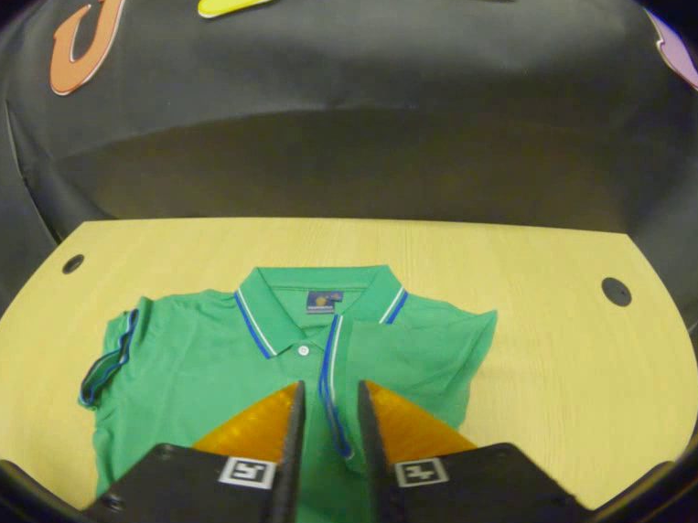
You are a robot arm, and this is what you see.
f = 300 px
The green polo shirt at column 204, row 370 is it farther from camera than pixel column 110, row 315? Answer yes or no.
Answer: no
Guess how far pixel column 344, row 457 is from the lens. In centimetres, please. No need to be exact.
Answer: The camera is 17 centimetres from pixel column 344, row 457.
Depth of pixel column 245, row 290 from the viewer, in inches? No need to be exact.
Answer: Maybe 12 inches.
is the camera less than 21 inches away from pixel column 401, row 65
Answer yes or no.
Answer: yes
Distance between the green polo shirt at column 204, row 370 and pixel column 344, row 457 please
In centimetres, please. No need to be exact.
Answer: About 15 centimetres, straight-line.
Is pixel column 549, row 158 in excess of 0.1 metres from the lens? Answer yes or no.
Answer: yes
